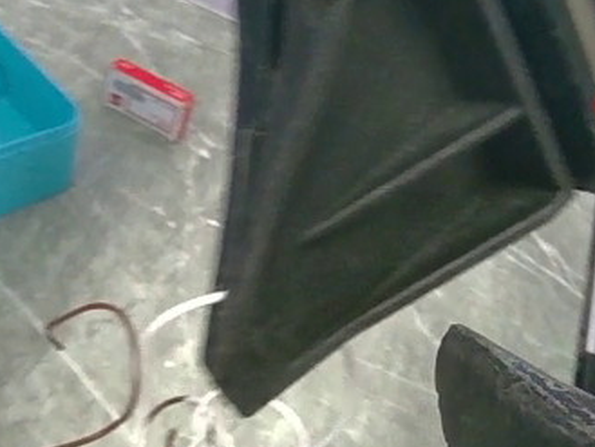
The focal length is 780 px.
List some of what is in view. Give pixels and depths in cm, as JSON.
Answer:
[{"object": "small red-and-white box", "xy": [149, 98], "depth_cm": 60.0}]

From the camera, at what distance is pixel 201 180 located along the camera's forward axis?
593mm

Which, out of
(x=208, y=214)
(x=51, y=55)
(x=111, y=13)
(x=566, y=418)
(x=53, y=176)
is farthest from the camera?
(x=111, y=13)

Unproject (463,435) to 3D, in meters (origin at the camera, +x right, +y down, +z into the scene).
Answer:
(0.028, 0.036, 0.132)

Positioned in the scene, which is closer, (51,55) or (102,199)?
(102,199)

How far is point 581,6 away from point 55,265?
0.416 metres

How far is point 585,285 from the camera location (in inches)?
25.38

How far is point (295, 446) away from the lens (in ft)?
1.501

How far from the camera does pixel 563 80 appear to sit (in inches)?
5.66

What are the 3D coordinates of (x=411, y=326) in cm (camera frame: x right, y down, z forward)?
(7.9, 7.3, 55.3)

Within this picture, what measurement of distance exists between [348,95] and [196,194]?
1.461 ft

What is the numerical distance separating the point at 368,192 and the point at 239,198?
0.025 meters

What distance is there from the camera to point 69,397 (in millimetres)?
434

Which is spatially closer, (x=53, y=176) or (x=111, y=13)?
(x=53, y=176)

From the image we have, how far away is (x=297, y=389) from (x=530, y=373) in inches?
15.00

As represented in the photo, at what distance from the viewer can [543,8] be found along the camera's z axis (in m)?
0.136

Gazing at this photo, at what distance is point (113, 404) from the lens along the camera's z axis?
1.439ft

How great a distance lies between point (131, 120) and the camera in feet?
2.021
